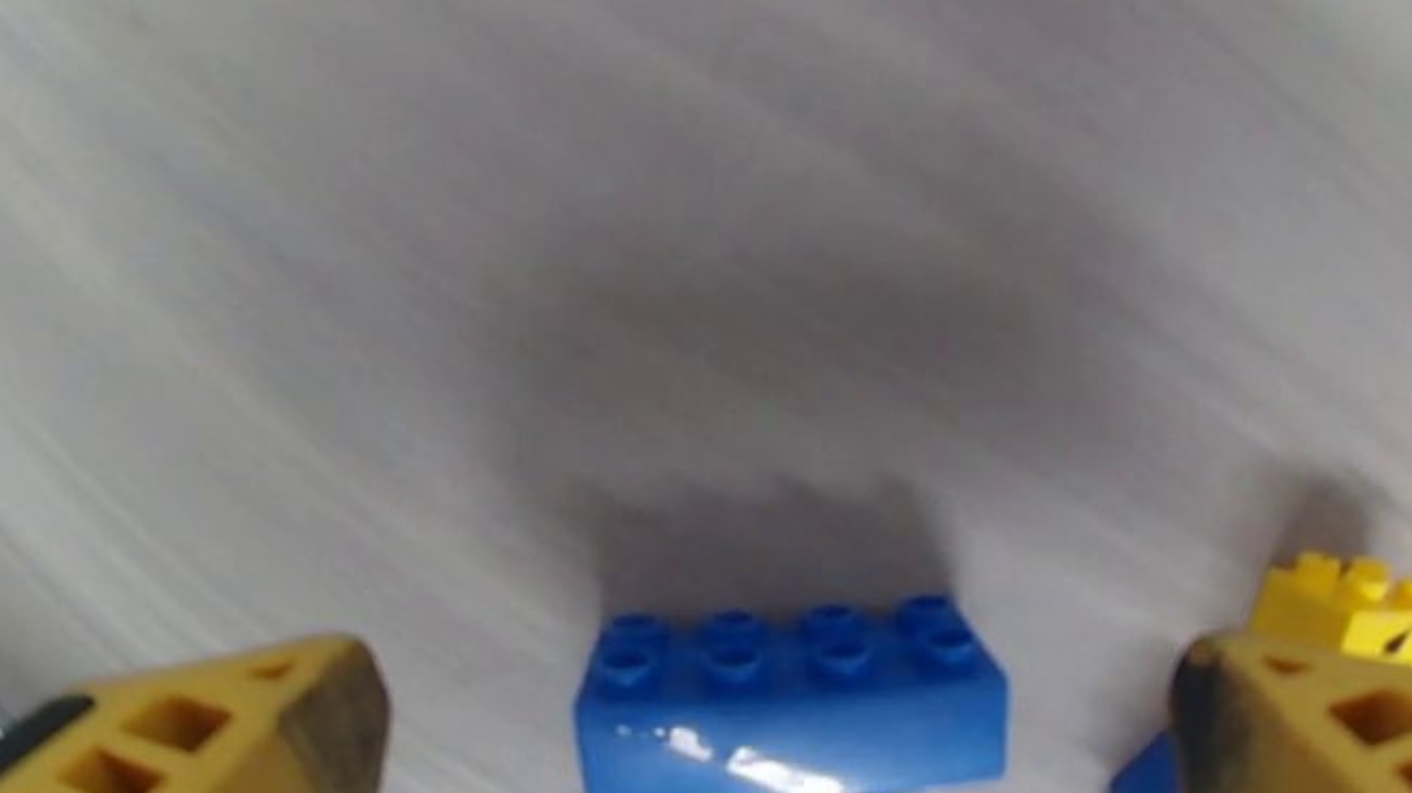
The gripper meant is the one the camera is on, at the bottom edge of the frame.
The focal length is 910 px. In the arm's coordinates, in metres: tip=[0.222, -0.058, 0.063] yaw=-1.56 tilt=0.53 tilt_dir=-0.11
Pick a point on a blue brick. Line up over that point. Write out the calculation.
Blue brick: pixel (727, 714)
Spot straight below the gripper: (748, 574)
Gap right in the image: about -0.005 m
Gap up in the image: about -0.013 m
Image right, in the arm's axes = (cos(yaw), sin(yaw)) = (cos(-1.56), sin(-1.56)) = (0.011, -1.000)
Image up, in the arm's axes = (-sin(yaw), cos(yaw)) = (1.000, 0.011)
Move = gap right * image right + gap up * image up = -0.005 * (0.011, -1.000) + (-0.013) * (1.000, 0.011) = (-0.013, 0.005) m
New position = tip + move = (0.222, -0.058) + (-0.013, 0.005) = (0.209, -0.053) m
Length of the move = sqrt((-0.013)^2 + 0.005^2) = 0.014 m
Already lined up (within 0.02 m)? 0.014 < 0.02, so yes
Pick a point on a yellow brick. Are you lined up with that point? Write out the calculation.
Yellow brick: pixel (1322, 603)
Spot straight below the gripper: (748, 574)
Gap right in the image: about 0.103 m
Gap up in the image: about -0.011 m
Image right, in the arm's axes = (cos(yaw), sin(yaw)) = (cos(-1.56), sin(-1.56)) = (0.011, -1.000)
Image up, in the arm's axes = (-sin(yaw), cos(yaw)) = (1.000, 0.011)
Move = gap right * image right + gap up * image up = 0.103 * (0.011, -1.000) + (-0.011) * (1.000, 0.011) = (-0.010, -0.103) m
New position = tip + move = (0.222, -0.058) + (-0.010, -0.103) = (0.212, -0.161) m
Length of the move = sqrt((-0.010)^2 + (-0.103)^2) = 0.103 m
Lined up (within 0.02 m)? 0.103 >= 0.02, so no
